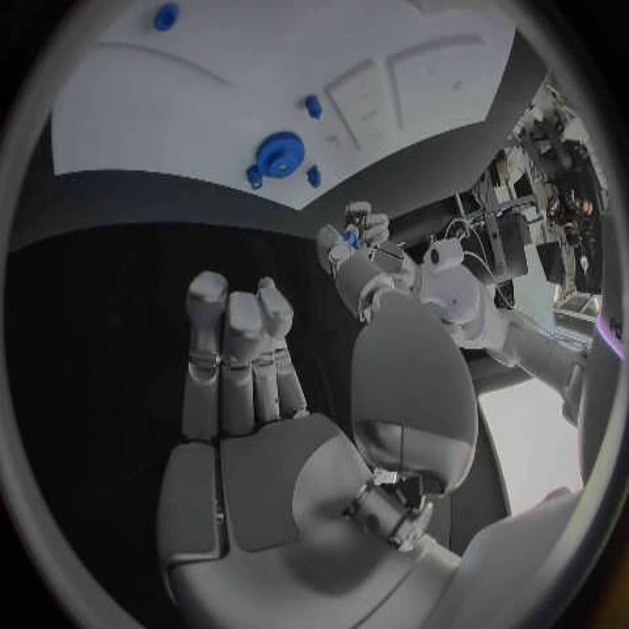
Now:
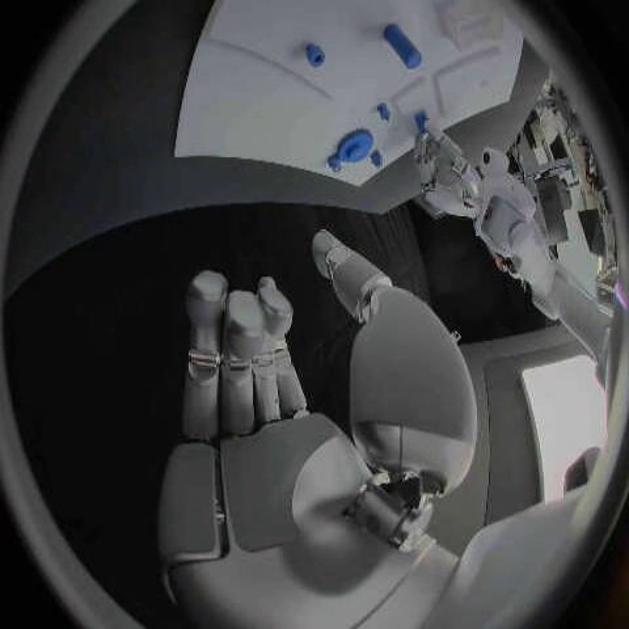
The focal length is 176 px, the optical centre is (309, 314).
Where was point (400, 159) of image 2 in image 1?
[346, 182]
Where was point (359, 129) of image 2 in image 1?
[283, 131]
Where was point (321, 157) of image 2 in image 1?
[239, 169]
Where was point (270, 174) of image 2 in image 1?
[176, 189]
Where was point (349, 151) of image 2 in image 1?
[270, 160]
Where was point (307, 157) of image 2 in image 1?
[217, 169]
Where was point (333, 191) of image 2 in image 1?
[267, 214]
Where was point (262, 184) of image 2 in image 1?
[169, 200]
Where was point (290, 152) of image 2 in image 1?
[192, 161]
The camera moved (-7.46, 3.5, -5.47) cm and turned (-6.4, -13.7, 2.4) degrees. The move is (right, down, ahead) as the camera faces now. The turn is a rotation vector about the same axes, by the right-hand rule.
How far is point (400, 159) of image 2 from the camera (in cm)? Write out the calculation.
Same point in image 1: (346, 182)
Lens distortion: too large to triangulate
Depth by eye ~ 31.8 cm
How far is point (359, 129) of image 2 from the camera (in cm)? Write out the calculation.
Same point in image 1: (283, 131)
Lens distortion: too large to triangulate
Depth by eye ~ 20.0 cm
